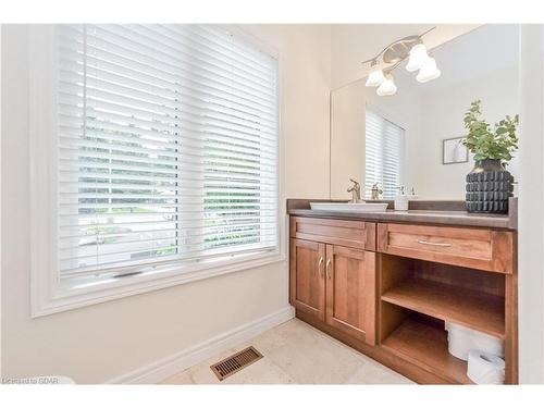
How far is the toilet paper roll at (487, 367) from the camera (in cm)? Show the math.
Edges: (466, 367), (505, 367)
Physical size ≈ 16.4 cm
Size in the image = 505 - 466 = 39 px
Focal length ≈ 230 px
Distance from the camera = focal length * physical size / size in the image = 230 * 16.4 / 39 = 96.7 cm
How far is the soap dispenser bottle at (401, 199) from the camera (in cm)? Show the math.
Edges: (401, 185), (401, 211)
Physical size ≈ 18.5 cm
Size in the image = 211 - 185 = 26 px
Distance from the camera = focal length * physical size / size in the image = 230 * 18.5 / 26 = 163.7 cm
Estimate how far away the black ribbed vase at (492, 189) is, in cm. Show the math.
Edges: (489, 159), (489, 213)
Physical size ≈ 26.0 cm
Size in the image = 213 - 159 = 54 px
Distance from the camera = focal length * physical size / size in the image = 230 * 26.0 / 54 = 110.7 cm
